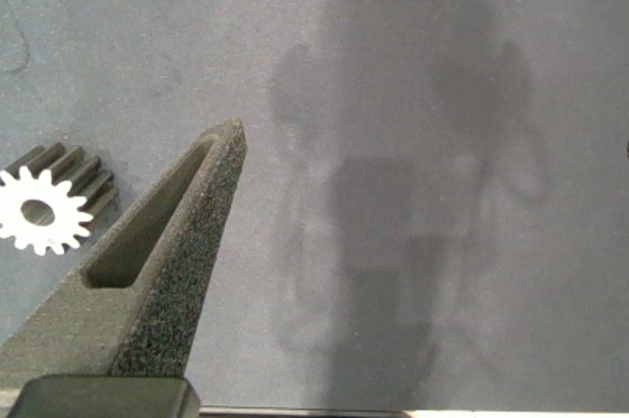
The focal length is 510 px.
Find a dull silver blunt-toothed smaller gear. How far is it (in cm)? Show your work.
Location: (52, 192)
Edges: (6, 238), (97, 158)
Apparent size = √((97 - 6)² + (238 - 158)²) = 121 px
Real size ≈ 5.8 cm
Distance from the camera = focal length · real size / apparent size = 510 · 5.8 / 121 = 24.4 cm
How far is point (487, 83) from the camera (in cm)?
26.3
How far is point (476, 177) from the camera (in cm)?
28.5
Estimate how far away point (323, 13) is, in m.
0.244
